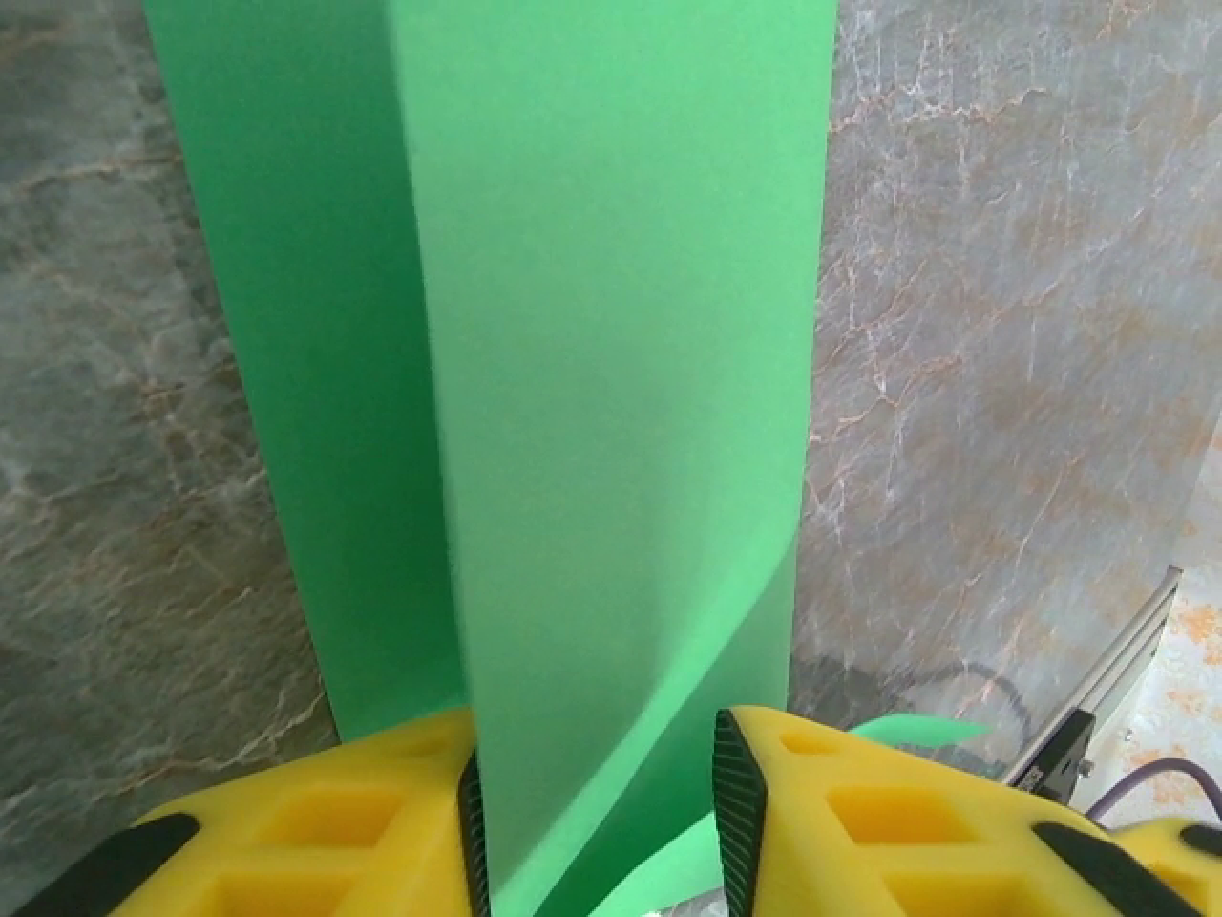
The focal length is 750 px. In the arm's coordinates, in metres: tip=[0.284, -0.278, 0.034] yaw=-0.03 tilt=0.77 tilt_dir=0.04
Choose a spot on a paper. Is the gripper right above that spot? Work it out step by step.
Paper: pixel (611, 383)
Spot straight below the gripper: (505, 659)
Offset right in the picture ≈ 0.018 m
Offset up in the picture ≈ 0.039 m
Picture right, in the arm's axes = (cos(yaw), sin(yaw)) = (cos(-0.03), sin(-0.03)) = (1.000, -0.030)
Picture up, in the arm's axes = (-sin(yaw), cos(yaw)) = (0.030, 1.000)
Move = offset right · picture right + offset up · picture up = 0.018 · (1.000, -0.030) + 0.039 · (0.030, 1.000) = (0.019, 0.038) m
Target = tip + move = (0.284, -0.278) + (0.019, 0.038) = (0.303, -0.240) m
Distance to move = √(0.019² + 0.038²) = 0.042 m
Lined up (within 0.02 m)? 0.042 ≥ 0.02, so no
